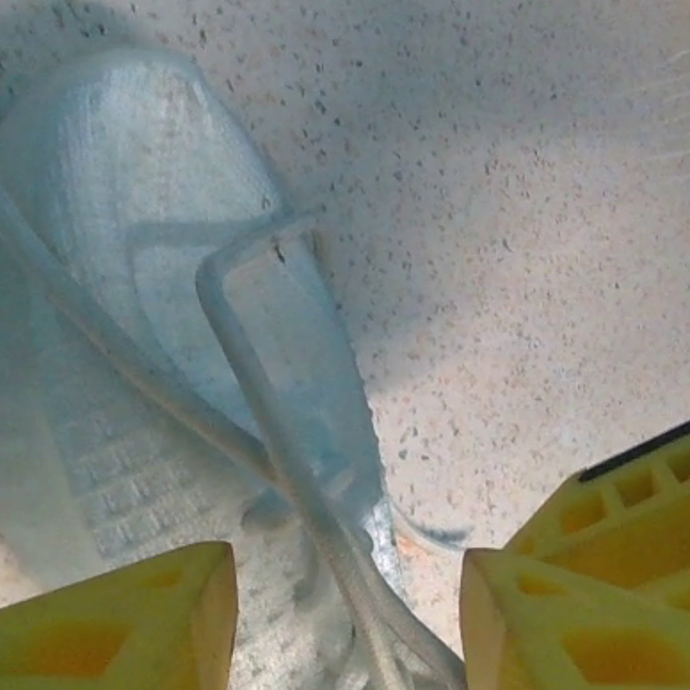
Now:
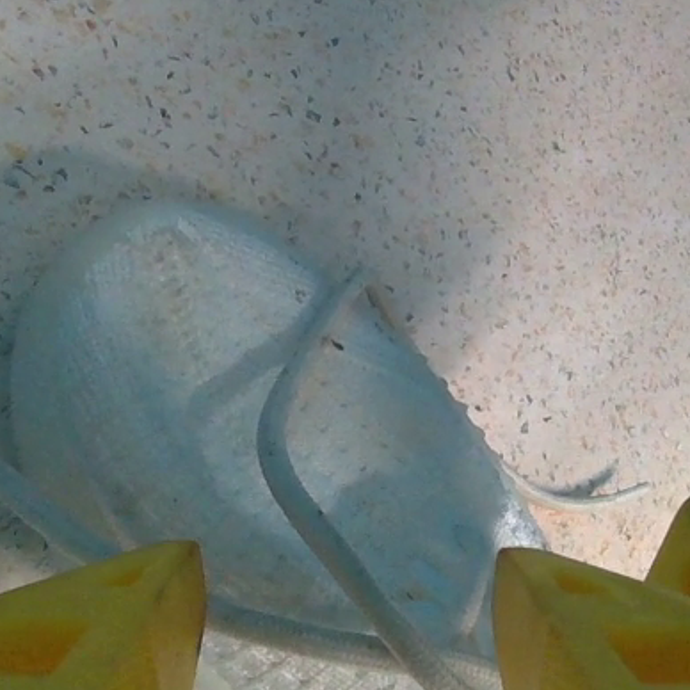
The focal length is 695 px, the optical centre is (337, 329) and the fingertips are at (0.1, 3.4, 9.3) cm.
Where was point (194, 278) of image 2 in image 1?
[188, 132]
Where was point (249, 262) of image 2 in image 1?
[235, 151]
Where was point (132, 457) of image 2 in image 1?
[81, 222]
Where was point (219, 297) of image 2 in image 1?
[200, 163]
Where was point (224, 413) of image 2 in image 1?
[164, 258]
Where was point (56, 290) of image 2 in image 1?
[71, 74]
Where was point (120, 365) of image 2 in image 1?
[102, 152]
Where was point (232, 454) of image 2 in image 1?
[156, 293]
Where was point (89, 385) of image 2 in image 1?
[70, 152]
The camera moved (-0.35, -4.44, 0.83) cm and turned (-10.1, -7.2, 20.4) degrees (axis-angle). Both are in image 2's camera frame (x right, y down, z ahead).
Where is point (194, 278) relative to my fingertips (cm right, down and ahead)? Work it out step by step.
Match in image 1: (188, 132)
Lens distortion: small
Corrected for the turn = (188, 132) rotated by (10.1, 7.2, -20.4) degrees = (187, 54)
Shift in y = 54 - 278 = -224 px
Pixels from centre = 54 - 329 = -275 px
Depth = (focal length * move down - pixels from centre * move ahead) / shift = (695 * (-4.44) - (-275) * 0.83) / (-224) = (-3085.8 - (-228.25)) / (-224) = -2857.55 / (-224) = 12.8 cm
Right of the camera = (x - centre x) * depth / focal length = (194 - 337) * 12.8 / 695 = -2.6 cm
Down from the camera = (y - centre y) * depth / focal length = (278 - 329) * 12.8 / 695 = -0.9 cm
From the fingertips = (right, down, depth) - fingertips = (-2.6, -0.9, 12.8) - (0.1, 3.4, 9.3) = (-2.7, -4.3, 3.5) cm
Between the fingers? no
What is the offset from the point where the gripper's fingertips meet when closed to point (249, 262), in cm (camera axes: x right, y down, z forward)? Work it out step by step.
Match in image 1: (235, 151)
Lens distortion: small
Corrected for the turn = (235, 151) rotated by (10.1, 7.2, -20.4) degrees = (238, 54)
Shift in y = 54 - 262 = -208 px
Pixels from centre = 54 - 329 = -275 px
Depth = (focal length * move down - pixels from centre * move ahead) / shift = (695 * (-4.44) - (-275) * 0.83) / (-208) = (-3085.8 - (-228.25)) / (-208) = -2857.55 / (-208) = 13.7 cm
Right of the camera = (x - centre x) * depth / focal length = (249 - 337) * 13.7 / 695 = -1.7 cm
Down from the camera = (y - centre y) * depth / focal length = (262 - 329) * 13.7 / 695 = -1.3 cm
From the fingertips = (right, down, depth) - fingertips = (-1.7, -1.3, 13.7) - (0.1, 3.4, 9.3) = (-1.8, -4.7, 4.4) cm
Between the fingers? no
